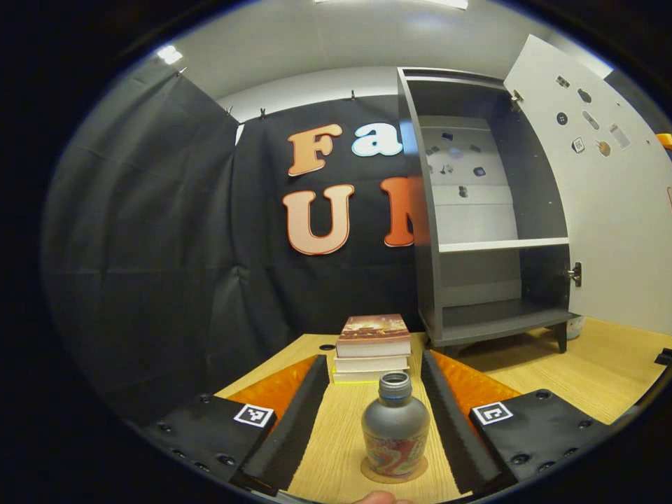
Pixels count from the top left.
dark grey cabinet in view: yes
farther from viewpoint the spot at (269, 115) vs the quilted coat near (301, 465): no quilted coat visible
the spot at (502, 323) distance from viewpoint: 35.7 centimeters
